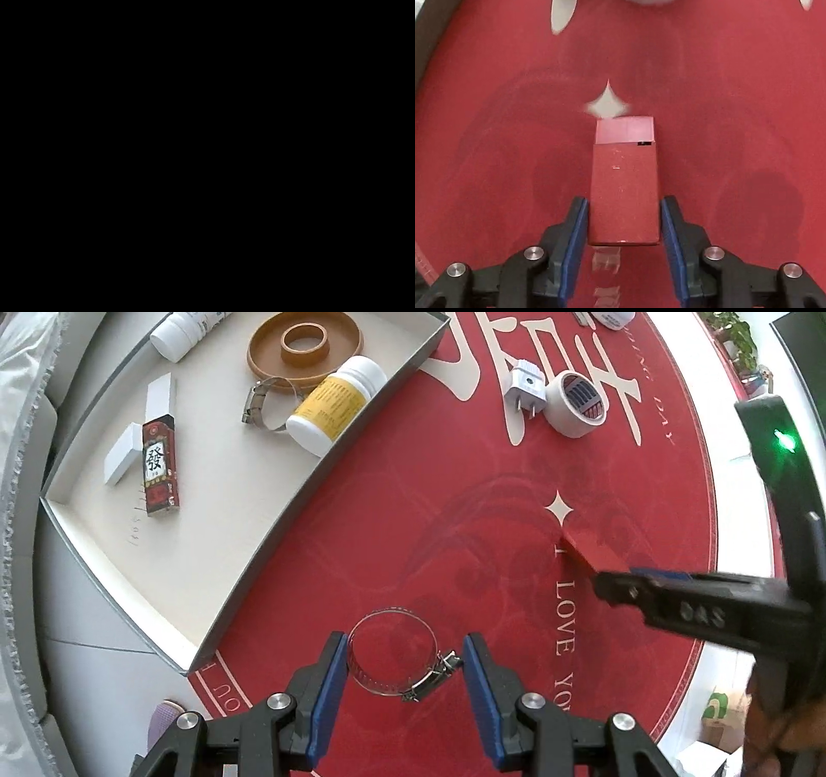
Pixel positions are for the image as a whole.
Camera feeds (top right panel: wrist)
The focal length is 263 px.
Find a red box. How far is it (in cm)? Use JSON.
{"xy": [624, 190], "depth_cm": 12.2}
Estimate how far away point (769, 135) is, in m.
0.16
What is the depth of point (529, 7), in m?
0.17
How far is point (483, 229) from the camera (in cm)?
19.6
